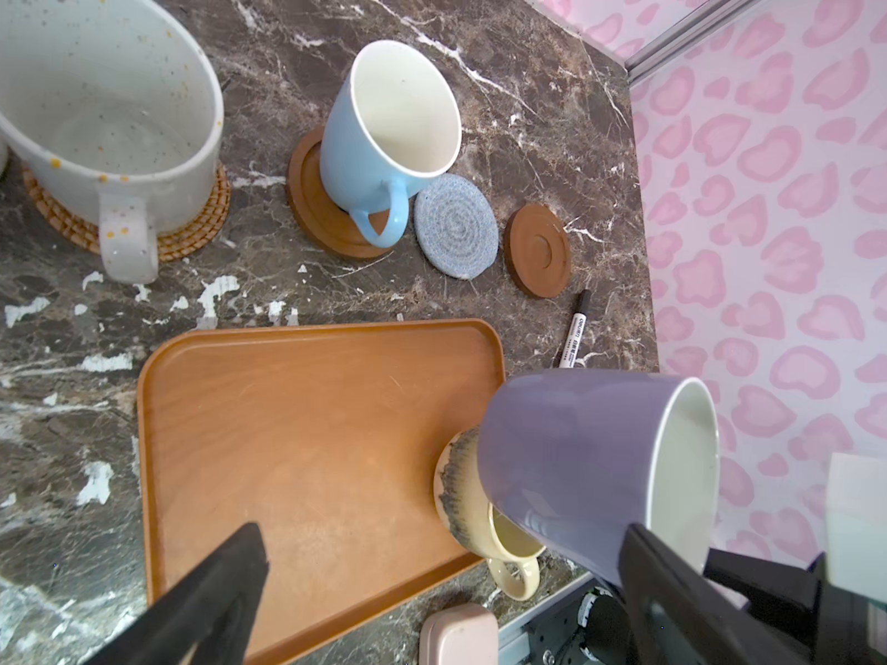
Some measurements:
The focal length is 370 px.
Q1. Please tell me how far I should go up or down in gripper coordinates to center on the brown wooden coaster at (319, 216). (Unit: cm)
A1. Up by 2.9 cm.

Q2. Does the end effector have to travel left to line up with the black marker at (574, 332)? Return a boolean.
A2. False

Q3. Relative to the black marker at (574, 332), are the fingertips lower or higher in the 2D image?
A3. Lower.

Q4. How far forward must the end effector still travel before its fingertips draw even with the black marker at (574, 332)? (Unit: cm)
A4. 36.1 cm.

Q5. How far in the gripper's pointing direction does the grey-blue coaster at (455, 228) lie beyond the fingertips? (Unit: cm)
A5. 33.0 cm.

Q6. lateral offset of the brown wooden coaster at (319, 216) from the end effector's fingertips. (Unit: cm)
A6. Left by 9.9 cm.

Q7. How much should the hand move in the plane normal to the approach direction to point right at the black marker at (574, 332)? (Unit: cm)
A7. Right by 17.1 cm / down by 12.8 cm.

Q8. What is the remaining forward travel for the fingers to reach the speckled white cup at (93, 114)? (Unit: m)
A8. 0.189 m.

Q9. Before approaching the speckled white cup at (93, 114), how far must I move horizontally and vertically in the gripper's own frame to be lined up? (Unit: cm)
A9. Left by 20.5 cm / up by 9.6 cm.

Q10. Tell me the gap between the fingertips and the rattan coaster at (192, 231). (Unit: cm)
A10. 26.5 cm.

